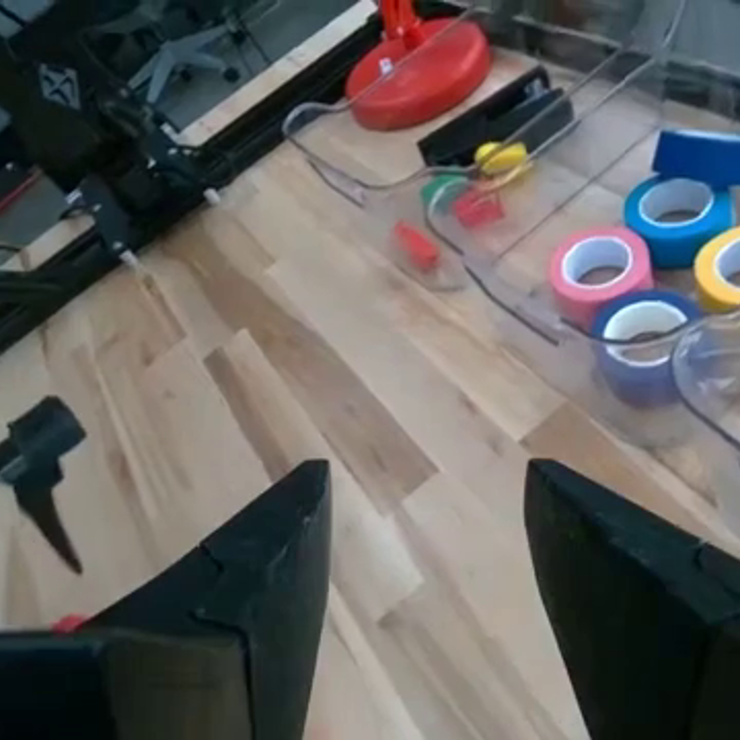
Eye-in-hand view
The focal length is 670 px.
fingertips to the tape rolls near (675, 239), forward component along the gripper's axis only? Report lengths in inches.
11.8 in.
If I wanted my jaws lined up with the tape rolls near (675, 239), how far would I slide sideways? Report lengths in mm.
169 mm right.
